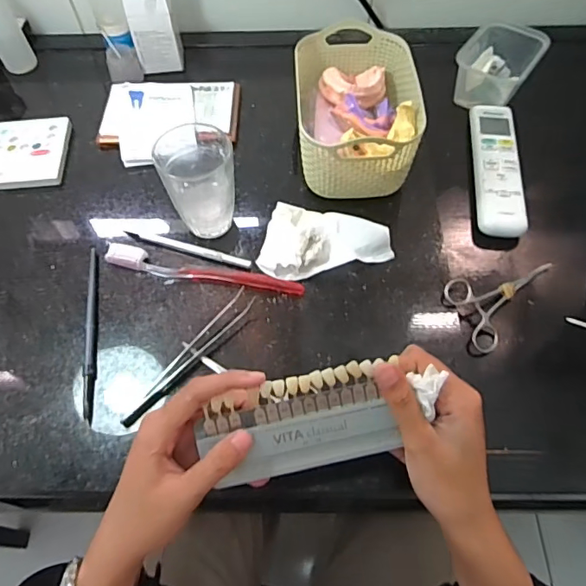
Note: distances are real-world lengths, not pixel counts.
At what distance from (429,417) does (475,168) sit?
316 millimetres

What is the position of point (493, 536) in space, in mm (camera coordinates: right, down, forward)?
(130, 157, 318)

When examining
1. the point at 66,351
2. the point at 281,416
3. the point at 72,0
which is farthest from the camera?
the point at 72,0

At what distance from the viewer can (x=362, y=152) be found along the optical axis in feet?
1.558

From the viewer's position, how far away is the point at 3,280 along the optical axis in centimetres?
46.1

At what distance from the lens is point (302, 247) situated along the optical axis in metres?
0.448

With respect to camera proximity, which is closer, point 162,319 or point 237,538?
point 162,319

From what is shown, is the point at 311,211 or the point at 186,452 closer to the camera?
the point at 186,452

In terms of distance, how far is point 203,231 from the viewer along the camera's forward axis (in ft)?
1.502

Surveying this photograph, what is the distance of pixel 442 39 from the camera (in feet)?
2.192

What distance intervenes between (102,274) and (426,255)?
0.306 metres

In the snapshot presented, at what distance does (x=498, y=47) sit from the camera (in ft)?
1.974

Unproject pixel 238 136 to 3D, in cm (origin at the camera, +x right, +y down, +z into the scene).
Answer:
(-6.2, -17.7, 55.6)

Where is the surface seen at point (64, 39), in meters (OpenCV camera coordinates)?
(-0.321, -0.356, 0.692)

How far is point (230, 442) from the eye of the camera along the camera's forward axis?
12.51 inches

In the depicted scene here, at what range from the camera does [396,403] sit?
1.041ft

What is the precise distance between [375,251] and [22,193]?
0.370 metres

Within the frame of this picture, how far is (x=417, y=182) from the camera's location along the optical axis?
0.513 metres

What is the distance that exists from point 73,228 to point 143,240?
0.246ft

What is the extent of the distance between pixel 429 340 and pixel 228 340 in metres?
0.174

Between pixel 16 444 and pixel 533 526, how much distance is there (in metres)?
1.004

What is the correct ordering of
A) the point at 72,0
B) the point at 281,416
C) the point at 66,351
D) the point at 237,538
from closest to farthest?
1. the point at 281,416
2. the point at 66,351
3. the point at 237,538
4. the point at 72,0

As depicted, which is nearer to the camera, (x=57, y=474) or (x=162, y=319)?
(x=57, y=474)
